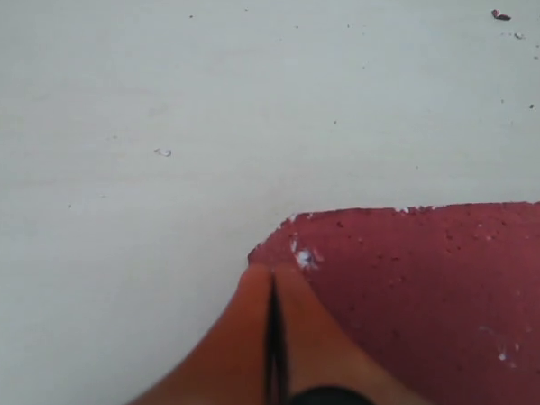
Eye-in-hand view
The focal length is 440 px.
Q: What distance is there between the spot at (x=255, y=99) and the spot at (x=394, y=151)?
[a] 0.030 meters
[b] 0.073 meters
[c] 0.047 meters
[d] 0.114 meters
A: [b] 0.073 meters
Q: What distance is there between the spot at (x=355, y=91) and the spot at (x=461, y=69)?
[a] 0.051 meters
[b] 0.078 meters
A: [b] 0.078 meters
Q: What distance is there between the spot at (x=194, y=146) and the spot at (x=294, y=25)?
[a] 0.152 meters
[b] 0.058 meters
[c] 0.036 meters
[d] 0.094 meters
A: [d] 0.094 meters
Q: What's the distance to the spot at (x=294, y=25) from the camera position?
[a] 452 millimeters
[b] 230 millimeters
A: [b] 230 millimeters
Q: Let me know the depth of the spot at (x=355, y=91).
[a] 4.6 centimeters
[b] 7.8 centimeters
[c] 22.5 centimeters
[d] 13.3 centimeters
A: [c] 22.5 centimeters
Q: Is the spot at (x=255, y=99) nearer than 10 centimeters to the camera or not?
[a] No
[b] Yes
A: [a] No
